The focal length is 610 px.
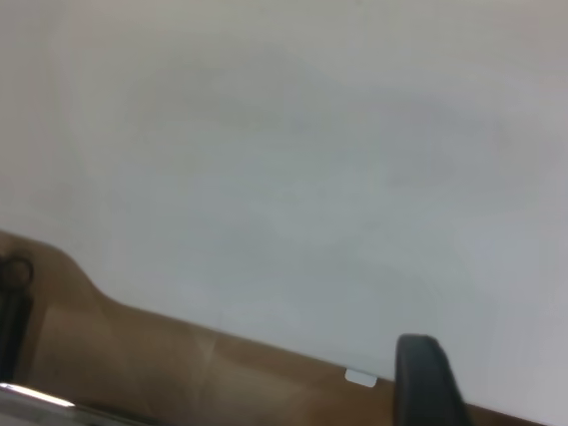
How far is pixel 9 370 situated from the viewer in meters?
1.29

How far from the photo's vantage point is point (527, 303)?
1.322 feet

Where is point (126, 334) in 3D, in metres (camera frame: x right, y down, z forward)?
(-0.341, 0.264, 1.307)

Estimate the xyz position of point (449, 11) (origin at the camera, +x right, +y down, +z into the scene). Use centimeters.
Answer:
(12.2, -14.8, 45.5)

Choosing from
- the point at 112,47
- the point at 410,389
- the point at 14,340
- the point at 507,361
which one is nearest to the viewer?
the point at 410,389

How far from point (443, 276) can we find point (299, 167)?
123 mm

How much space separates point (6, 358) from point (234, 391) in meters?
0.49

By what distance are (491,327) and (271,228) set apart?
15.9 cm

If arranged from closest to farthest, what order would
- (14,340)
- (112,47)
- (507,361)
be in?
(507,361)
(112,47)
(14,340)

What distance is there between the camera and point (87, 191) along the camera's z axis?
41.9 centimetres

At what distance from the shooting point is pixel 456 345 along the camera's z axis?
0.40 metres

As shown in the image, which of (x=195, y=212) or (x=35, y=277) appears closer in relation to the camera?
(x=195, y=212)

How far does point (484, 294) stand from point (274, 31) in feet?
0.78

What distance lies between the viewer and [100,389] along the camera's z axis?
1280mm

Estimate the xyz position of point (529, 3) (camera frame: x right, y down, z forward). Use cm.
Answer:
(18.1, -15.4, 45.7)

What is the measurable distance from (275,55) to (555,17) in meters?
0.21

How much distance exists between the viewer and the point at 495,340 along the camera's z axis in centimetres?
39.7

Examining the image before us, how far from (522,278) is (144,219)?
257mm

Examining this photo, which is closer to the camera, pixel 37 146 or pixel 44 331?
pixel 37 146

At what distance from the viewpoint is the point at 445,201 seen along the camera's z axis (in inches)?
16.51

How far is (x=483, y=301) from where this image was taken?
1.322 ft

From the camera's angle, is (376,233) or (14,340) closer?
(376,233)

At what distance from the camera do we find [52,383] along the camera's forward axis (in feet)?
4.21
